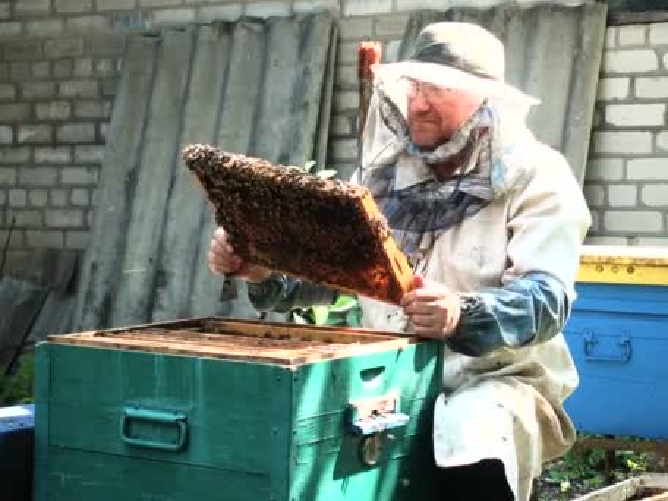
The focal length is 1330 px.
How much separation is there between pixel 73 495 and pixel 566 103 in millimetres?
4866

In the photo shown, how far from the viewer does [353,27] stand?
8.19 m

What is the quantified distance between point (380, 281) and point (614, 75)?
462 cm

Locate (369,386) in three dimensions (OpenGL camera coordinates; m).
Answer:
(0.08, -0.29, -2.86)

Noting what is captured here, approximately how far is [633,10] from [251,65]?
247 centimetres

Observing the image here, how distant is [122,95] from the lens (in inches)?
349

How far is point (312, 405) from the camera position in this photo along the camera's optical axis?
267 cm

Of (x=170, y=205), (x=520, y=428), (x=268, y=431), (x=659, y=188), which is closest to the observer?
(x=268, y=431)

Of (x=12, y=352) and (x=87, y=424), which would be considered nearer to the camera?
(x=87, y=424)

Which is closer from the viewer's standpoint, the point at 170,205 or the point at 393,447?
the point at 393,447

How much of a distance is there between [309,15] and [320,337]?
533cm

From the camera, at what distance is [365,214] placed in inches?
111

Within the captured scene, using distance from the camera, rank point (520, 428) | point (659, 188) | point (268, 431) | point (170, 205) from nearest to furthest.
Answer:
1. point (268, 431)
2. point (520, 428)
3. point (659, 188)
4. point (170, 205)

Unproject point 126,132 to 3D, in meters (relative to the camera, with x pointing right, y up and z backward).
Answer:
(-1.37, 0.78, -8.80)

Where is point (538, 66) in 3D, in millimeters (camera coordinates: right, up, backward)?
(1142, 1027, -7396)

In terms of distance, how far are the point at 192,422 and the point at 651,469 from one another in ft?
12.4

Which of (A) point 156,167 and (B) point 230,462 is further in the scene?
(A) point 156,167

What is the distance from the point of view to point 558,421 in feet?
11.0

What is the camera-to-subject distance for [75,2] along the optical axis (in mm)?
9400

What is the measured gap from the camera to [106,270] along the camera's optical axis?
8685mm

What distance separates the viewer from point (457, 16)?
25.3 ft

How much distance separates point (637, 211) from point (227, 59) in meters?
2.86

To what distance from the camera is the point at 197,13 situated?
349 inches
